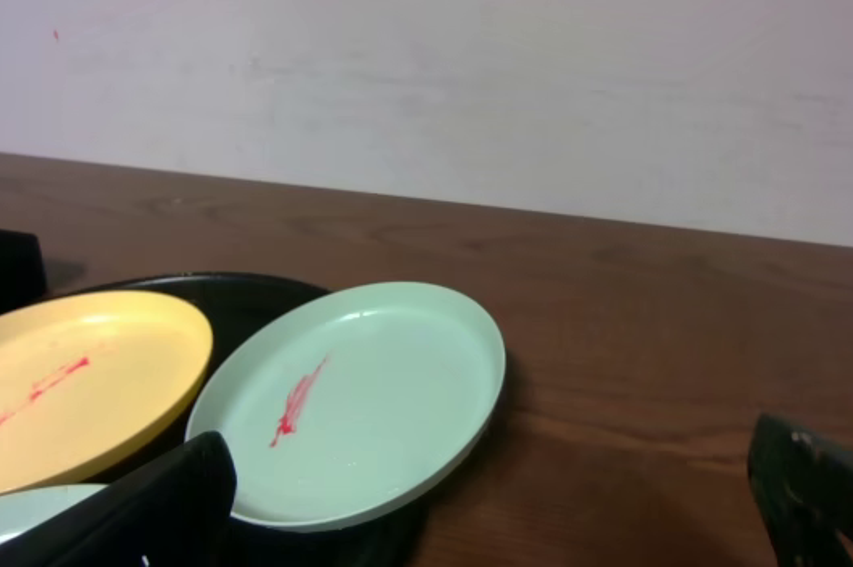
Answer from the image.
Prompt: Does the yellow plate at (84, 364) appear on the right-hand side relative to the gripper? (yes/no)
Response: no

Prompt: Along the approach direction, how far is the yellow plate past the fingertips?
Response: 227mm

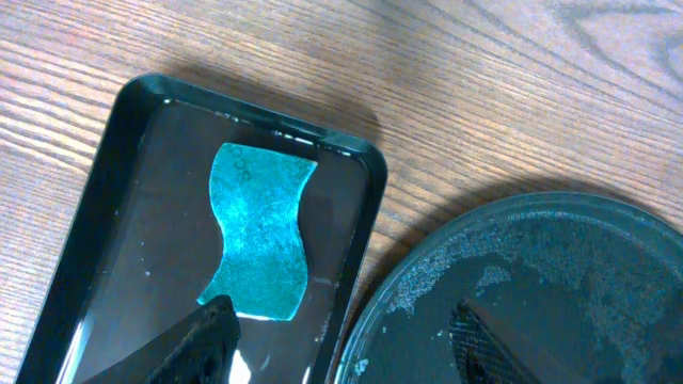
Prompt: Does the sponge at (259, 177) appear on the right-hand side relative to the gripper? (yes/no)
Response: no

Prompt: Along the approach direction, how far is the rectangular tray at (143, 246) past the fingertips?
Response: 142mm

